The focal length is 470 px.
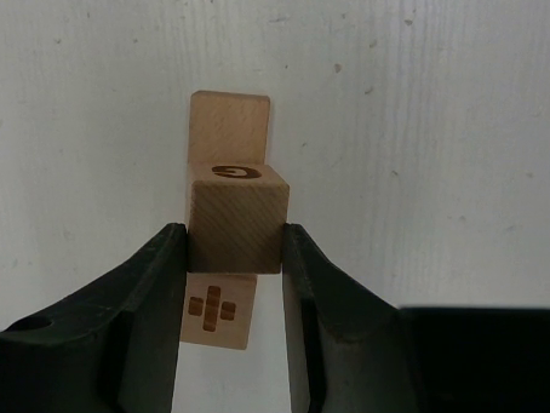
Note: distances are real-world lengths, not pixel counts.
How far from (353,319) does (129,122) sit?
0.15 metres

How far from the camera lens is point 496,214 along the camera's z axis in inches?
8.23

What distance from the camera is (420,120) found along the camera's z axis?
0.20 m

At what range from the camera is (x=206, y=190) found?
138 millimetres

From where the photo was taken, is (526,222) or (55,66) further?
(526,222)

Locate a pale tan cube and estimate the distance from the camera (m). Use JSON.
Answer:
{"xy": [236, 206], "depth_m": 0.140}

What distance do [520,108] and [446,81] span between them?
0.03 metres

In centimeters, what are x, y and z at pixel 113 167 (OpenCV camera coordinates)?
(-6.9, -1.7, 19.8)

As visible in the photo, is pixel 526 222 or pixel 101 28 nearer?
pixel 101 28

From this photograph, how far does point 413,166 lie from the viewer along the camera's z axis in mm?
202

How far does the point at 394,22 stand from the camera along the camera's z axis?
0.18 meters

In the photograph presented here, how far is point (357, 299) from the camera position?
0.09m

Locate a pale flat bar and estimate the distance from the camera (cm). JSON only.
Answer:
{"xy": [229, 124], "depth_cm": 18.0}

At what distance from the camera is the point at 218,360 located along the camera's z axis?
0.745 ft

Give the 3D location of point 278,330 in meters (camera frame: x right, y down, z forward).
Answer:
(0.001, 0.057, 0.223)

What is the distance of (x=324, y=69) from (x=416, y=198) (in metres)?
0.07

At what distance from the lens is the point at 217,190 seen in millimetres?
138

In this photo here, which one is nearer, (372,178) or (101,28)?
(101,28)

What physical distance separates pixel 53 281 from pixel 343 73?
0.519ft
